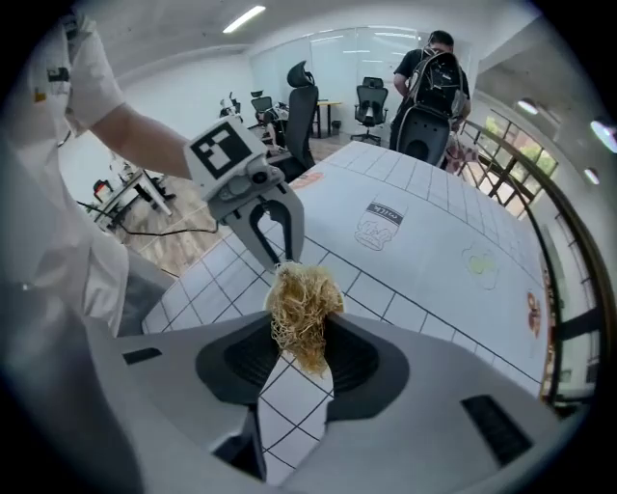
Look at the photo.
Q: Which object lies further away from the lens, pixel x=341, y=178 or pixel x=288, y=247? Use a full sentence.
A: Between pixel x=341, y=178 and pixel x=288, y=247, the one lying at greater depth is pixel x=341, y=178.
Q: Which has the larger depth value, pixel x=235, y=272 or pixel x=404, y=282? Use a full sentence.
A: For pixel x=235, y=272 versus pixel x=404, y=282, the deeper object is pixel x=235, y=272.
Q: camera to pixel x=337, y=257 longer than camera to pixel x=284, y=369? Reply YES or NO.
A: YES.
